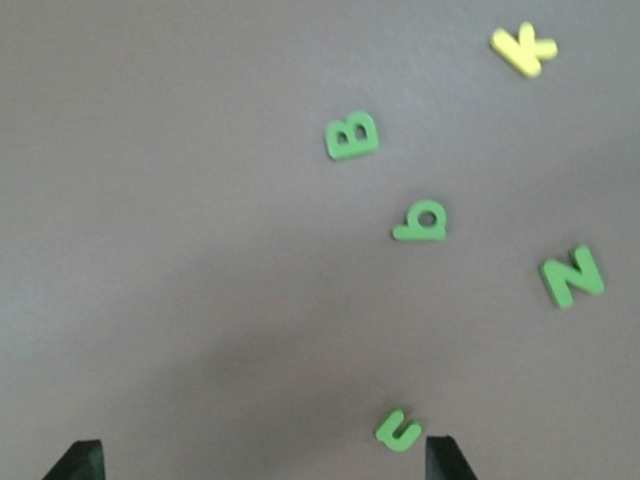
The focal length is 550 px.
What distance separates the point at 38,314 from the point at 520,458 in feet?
1.108

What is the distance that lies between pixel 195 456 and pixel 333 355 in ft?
0.398

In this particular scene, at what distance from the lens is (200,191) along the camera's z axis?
1.147 feet

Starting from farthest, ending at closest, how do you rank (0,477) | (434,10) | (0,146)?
1. (0,477)
2. (0,146)
3. (434,10)

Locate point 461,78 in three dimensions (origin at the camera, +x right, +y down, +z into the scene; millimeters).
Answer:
(85, -98, 334)

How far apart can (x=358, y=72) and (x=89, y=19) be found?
174mm

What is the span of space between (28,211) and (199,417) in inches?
7.08

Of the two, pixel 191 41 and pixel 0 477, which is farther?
pixel 0 477

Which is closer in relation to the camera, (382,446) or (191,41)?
(191,41)

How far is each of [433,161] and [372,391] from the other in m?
0.153

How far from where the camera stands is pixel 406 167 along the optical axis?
0.342 metres

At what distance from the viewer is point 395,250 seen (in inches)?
13.70

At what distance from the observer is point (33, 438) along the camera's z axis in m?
0.375

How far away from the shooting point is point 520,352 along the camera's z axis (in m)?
0.351

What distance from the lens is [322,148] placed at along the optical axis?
1.125 ft

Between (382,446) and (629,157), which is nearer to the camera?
(629,157)

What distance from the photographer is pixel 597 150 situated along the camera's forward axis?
1.099ft

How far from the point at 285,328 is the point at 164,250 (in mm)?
94

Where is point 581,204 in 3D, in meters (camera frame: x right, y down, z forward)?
(0.160, -0.022, 0.339)

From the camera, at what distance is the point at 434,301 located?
350 mm

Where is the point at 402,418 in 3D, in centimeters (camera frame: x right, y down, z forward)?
(5.3, 11.6, 35.4)

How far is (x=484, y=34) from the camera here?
330 millimetres

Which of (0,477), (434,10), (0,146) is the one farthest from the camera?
(0,477)
